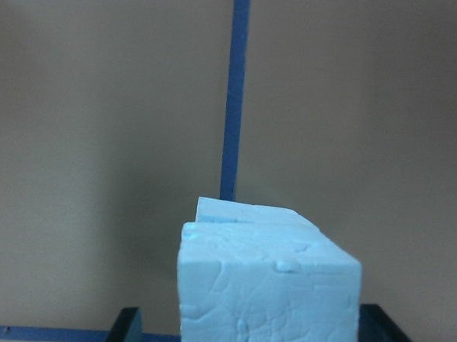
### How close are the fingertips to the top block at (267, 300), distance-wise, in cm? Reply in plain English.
The gap between the jaw tips and the top block at (267, 300) is about 4.7 cm.

